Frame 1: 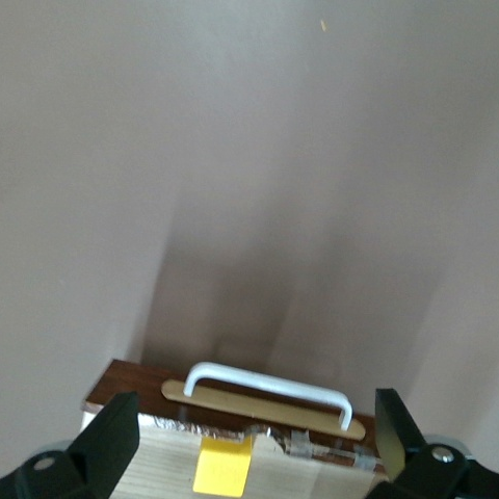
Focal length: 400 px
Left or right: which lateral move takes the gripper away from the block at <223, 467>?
right
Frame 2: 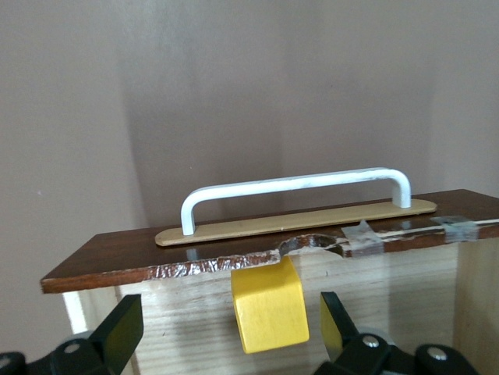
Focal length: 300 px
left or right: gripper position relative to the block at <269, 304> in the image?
left
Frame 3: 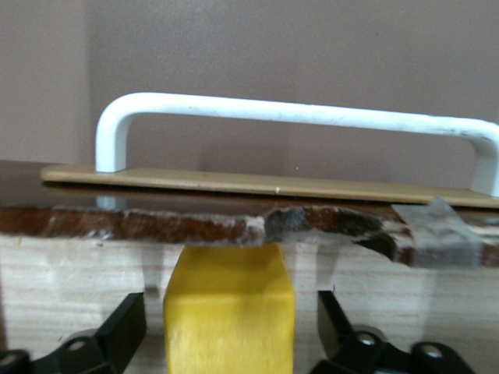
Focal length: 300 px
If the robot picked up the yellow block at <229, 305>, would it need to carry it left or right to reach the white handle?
right
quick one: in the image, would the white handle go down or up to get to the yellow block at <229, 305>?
down
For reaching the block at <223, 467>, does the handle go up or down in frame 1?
down
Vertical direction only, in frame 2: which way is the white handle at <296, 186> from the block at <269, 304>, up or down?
up
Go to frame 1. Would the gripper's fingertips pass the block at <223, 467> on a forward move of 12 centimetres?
no
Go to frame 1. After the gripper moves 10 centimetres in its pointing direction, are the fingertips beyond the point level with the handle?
no
